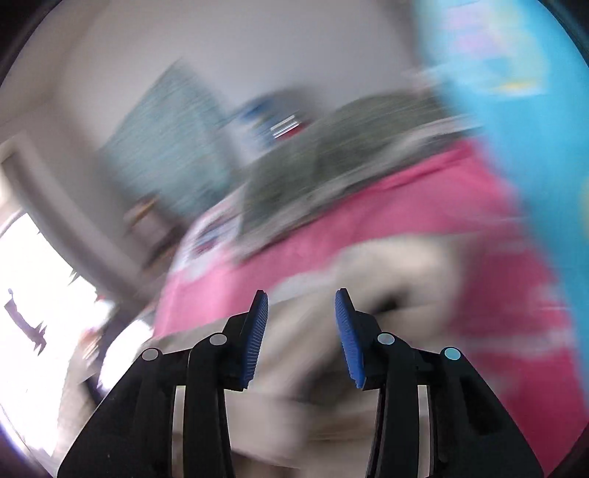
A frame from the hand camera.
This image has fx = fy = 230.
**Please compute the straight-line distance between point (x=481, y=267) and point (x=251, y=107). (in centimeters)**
I'd say 154.9 cm.

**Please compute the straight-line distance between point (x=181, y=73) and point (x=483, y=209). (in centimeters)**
I'd say 201.4 cm.

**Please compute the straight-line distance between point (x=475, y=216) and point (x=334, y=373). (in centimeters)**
I'd say 23.7 cm.

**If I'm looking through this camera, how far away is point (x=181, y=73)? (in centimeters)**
Estimated at 122.9 cm.

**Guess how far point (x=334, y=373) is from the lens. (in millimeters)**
It's 173 mm away.

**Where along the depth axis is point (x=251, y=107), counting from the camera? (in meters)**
That's 1.303 m.

